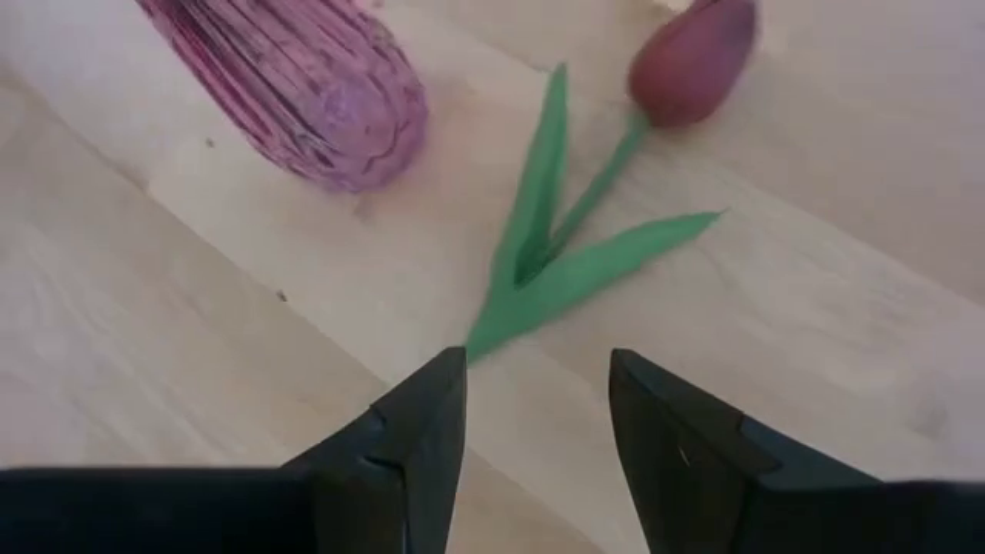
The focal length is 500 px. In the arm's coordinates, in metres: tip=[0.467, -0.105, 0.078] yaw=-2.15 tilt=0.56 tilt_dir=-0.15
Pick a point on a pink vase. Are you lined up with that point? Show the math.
Pink vase: at (302, 77)
Going straight down, the gripper lands at: (574, 361)
Offset right in the image ≈ -0.076 m
Offset up in the image ≈ 0.087 m
Image right, in the arm's axes = (cos(yaw), sin(yaw)) = (cos(-2.15), sin(-2.15)) = (-0.547, -0.837)
Image up, in the arm's axes = (-sin(yaw), cos(yaw)) = (0.837, -0.547)
Move = offset right × image right + offset up × image up = -0.076 × (-0.547, -0.837) + 0.087 × (0.837, -0.547) = (0.114, 0.016) m
New position = tip + move = (0.467, -0.105) + (0.114, 0.016) = (0.581, -0.089) m
Length of the move = √(0.114² + 0.016²) = 0.115 m
Lined up (within 0.02 m)? 0.115 ≥ 0.02, so no
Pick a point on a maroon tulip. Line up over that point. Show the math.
Maroon tulip: at (693, 62)
Going straight down, the gripper lands at: (574, 361)
Offset right in the image ≈ 0.042 m
Offset up in the image ≈ 0.096 m
Image right, in the arm's axes = (cos(yaw), sin(yaw)) = (cos(-2.15), sin(-2.15)) = (-0.547, -0.837)
Image up, in the arm's axes = (-sin(yaw), cos(yaw)) = (0.837, -0.547)
Move = offset right × image right + offset up × image up = 0.042 × (-0.547, -0.837) + 0.096 × (0.837, -0.547) = (0.057, -0.088) m
New position = tip + move = (0.467, -0.105) + (0.057, -0.088) = (0.524, -0.193) m
Length of the move = √(0.057² + (-0.088)²) = 0.105 m
Lined up already (within 0.02 m)? 0.105 ≥ 0.02, so no
